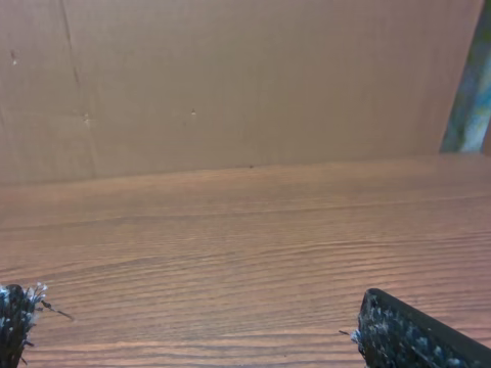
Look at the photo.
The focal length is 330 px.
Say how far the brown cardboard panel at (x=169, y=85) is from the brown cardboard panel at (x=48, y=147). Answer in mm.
About 254 millimeters.
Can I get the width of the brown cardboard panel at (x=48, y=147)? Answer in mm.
About 138 millimeters.
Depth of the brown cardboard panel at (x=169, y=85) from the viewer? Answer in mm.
About 576 millimeters.
